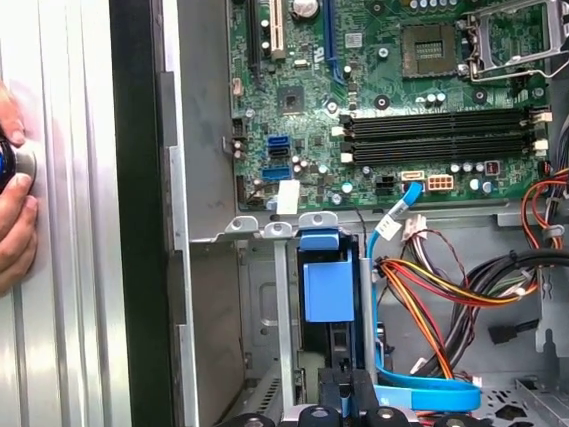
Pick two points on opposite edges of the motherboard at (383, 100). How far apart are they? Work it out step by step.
True size ≈ 24.6 cm
Edge pixels: (232, 100), (547, 100)
Size in pixels = 547 - 232 = 315 px
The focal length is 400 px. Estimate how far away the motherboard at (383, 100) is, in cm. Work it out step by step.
Distance = focal length * true size / size in pixels = 400 * 24.6 / 315 = 31.2 cm
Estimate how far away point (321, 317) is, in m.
0.174
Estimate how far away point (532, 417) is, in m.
0.263
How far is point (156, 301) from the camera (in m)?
0.163
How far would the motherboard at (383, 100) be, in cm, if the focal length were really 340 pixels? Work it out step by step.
Distance = focal length * true size / size in pixels = 340 * 24.6 / 315 = 26.6 cm
